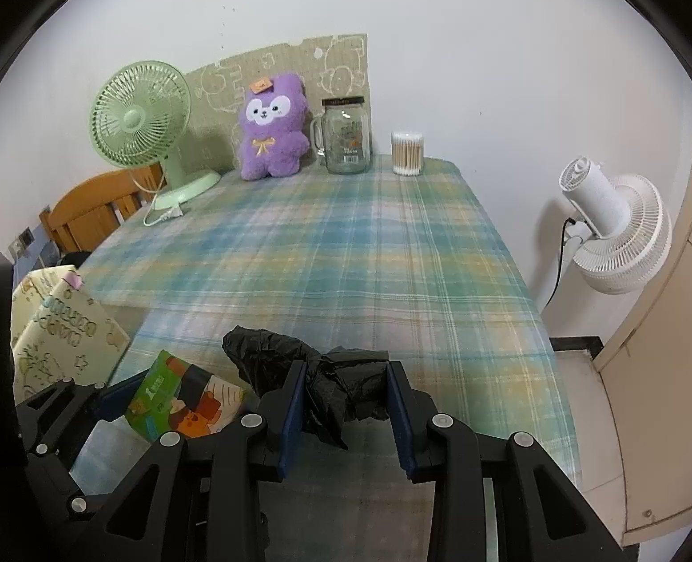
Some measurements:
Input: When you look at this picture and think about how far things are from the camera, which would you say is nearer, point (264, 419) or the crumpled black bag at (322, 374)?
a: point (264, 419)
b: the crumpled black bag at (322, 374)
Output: a: point (264, 419)
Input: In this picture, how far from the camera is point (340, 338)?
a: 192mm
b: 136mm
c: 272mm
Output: a: 192mm
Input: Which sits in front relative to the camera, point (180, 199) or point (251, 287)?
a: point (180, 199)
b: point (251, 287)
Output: b: point (251, 287)
